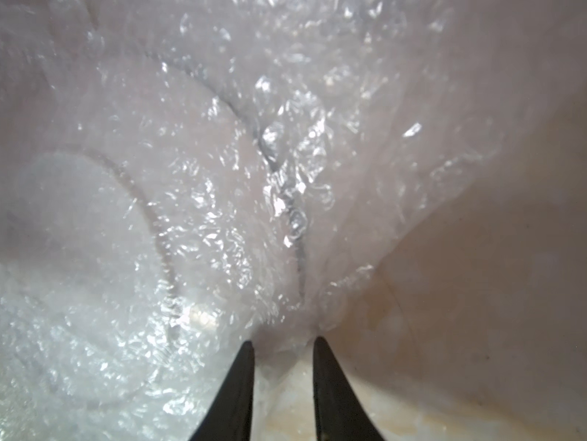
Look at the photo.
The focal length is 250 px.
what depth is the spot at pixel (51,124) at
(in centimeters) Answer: 10.3
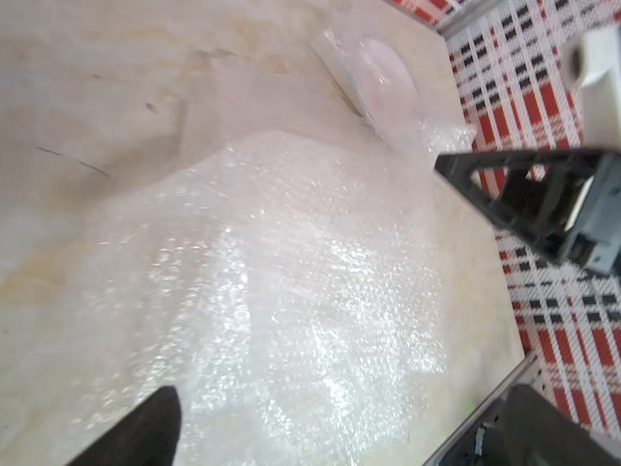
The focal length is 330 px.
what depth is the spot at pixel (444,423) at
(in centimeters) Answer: 47.7
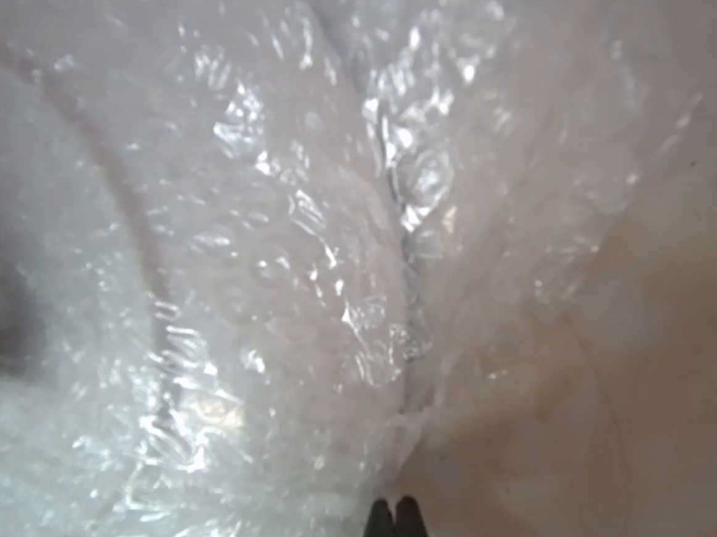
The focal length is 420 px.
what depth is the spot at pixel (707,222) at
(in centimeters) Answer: 7.8
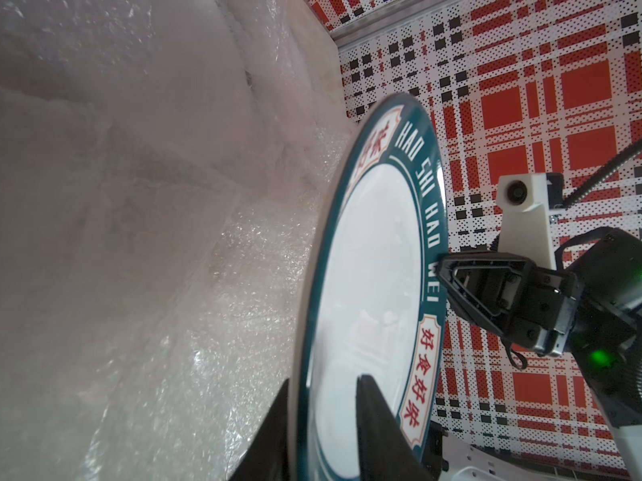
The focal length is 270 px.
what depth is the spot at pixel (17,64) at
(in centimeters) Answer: 14.6
